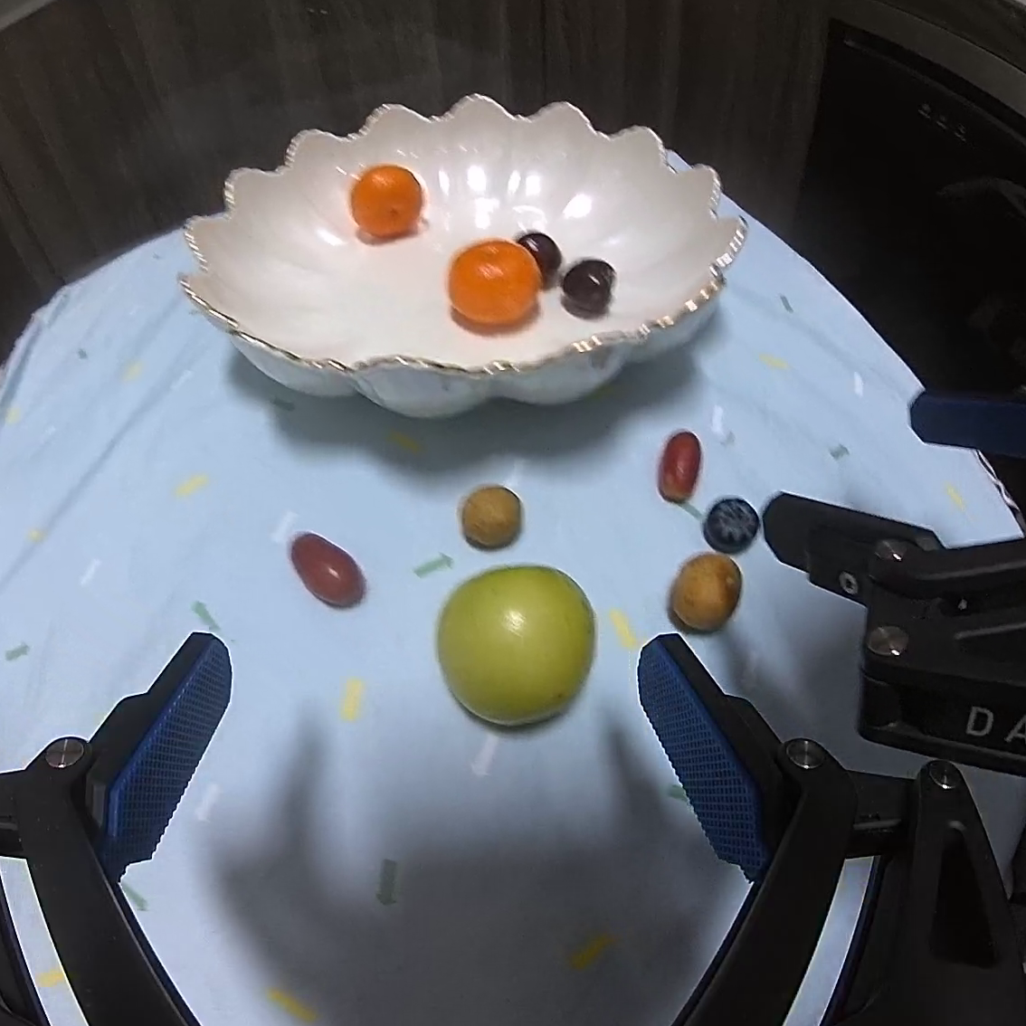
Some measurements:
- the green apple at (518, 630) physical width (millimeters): 45
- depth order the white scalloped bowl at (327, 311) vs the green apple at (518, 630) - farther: white scalloped bowl
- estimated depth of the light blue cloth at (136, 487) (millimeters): 242
